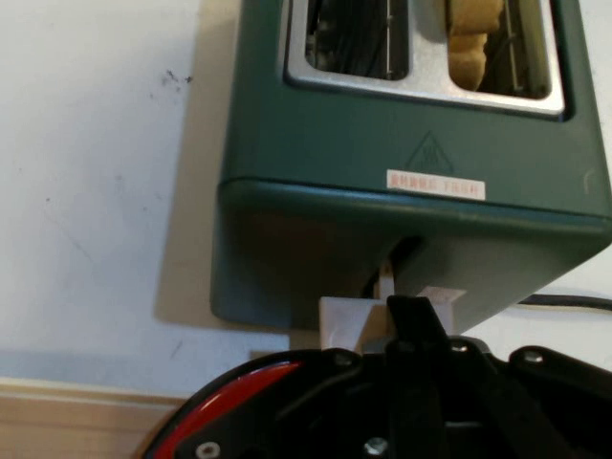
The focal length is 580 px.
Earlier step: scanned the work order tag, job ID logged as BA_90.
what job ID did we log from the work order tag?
BA_90
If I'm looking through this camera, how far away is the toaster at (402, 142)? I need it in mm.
Around 175 mm.
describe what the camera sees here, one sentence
A dark green two-slot toaster with bread in one slot sits on a white surface, with a black and red gripper at its near end.
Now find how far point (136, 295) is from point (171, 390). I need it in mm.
Around 52 mm.
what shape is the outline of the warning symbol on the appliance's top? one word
Triangle
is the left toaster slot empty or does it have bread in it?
The left slot looks empty.
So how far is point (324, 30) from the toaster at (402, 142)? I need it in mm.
Around 143 mm.
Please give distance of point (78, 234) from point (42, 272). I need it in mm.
Around 26 mm.
